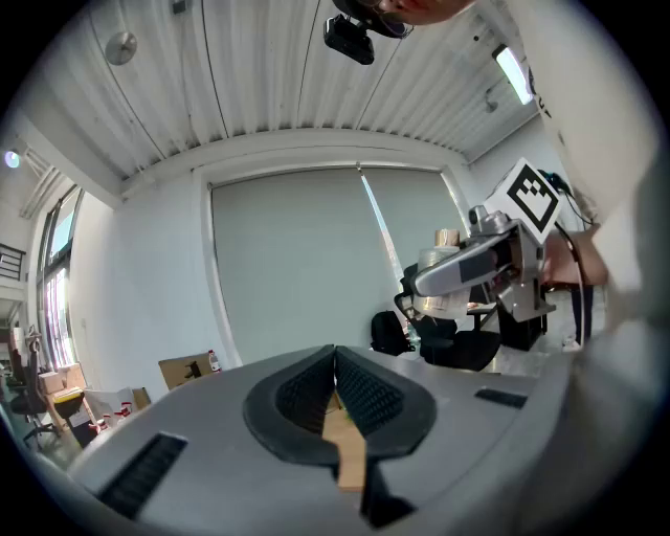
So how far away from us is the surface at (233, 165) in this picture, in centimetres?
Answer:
Around 132.3 centimetres.
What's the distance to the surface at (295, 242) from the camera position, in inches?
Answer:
Roughly 59.5 inches.
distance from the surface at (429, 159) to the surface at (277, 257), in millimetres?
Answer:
Estimated: 2825 millimetres.
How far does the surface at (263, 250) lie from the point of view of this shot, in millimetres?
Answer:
Around 1416 millimetres.
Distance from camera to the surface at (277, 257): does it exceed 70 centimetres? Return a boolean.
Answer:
True
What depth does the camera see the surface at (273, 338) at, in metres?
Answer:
About 1.295 metres from the camera.
